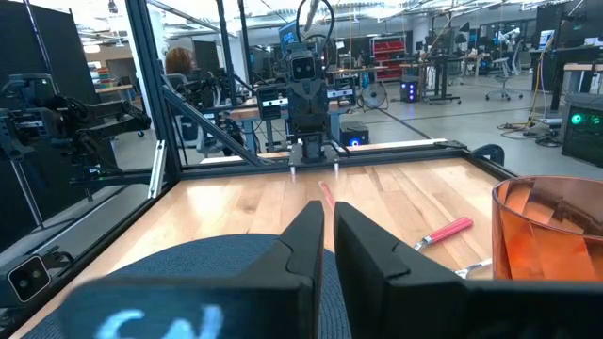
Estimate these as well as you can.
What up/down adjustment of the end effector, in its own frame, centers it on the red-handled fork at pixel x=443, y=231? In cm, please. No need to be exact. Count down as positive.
19

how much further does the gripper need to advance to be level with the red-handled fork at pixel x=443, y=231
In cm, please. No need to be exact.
29

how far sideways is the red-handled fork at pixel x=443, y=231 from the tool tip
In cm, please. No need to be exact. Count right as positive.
20

